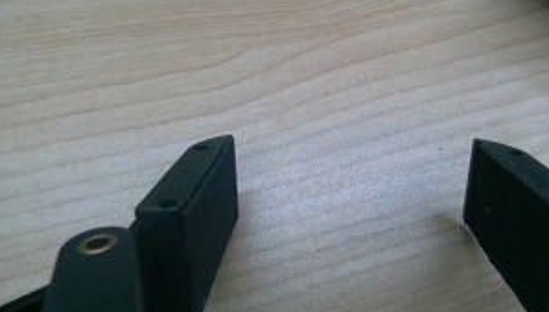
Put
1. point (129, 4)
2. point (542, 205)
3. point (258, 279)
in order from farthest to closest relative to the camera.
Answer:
point (129, 4) > point (258, 279) > point (542, 205)

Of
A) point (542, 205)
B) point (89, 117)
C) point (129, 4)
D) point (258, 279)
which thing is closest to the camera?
point (542, 205)

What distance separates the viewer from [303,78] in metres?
0.132

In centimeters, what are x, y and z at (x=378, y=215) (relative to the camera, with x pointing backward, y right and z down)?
(-10.9, 2.9, 1.6)

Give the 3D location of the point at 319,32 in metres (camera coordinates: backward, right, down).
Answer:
(-0.142, 0.016, -0.045)

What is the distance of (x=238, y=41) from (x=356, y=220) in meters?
0.075

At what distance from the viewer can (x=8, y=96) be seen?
133mm

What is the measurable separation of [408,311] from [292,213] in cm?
3.9

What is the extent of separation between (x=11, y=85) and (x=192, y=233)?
0.335 feet

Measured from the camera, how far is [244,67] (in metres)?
0.135

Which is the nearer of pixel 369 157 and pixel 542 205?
pixel 542 205

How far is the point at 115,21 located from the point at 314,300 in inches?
4.62

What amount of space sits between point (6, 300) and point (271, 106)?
3.34 inches

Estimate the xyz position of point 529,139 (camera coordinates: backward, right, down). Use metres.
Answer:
(-0.118, 0.080, -0.005)

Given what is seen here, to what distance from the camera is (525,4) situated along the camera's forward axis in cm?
14.6

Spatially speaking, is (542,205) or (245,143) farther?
(245,143)

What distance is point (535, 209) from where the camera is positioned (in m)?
0.066

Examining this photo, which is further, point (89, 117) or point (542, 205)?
point (89, 117)

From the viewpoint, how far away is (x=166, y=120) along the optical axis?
12.6cm

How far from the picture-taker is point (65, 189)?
0.117m

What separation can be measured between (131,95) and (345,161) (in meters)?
0.071

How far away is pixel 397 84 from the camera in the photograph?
13.0 cm

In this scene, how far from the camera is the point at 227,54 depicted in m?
0.139
